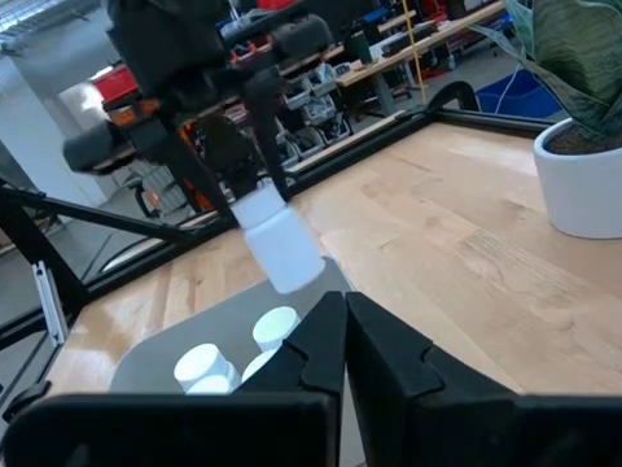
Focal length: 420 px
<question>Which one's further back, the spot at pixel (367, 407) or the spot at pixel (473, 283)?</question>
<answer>The spot at pixel (473, 283) is further away.</answer>
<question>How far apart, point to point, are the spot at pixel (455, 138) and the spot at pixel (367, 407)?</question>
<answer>Roughly 65 cm.</answer>
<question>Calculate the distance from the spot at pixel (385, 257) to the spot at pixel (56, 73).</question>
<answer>Around 563 cm.</answer>
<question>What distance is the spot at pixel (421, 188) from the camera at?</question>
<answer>I'd estimate 56 cm.</answer>
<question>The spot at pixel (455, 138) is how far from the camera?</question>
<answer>Estimated at 67 cm.</answer>
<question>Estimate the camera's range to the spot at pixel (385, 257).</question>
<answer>46 cm or so.</answer>
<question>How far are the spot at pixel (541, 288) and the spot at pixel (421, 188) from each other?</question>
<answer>Looks like 26 cm.</answer>
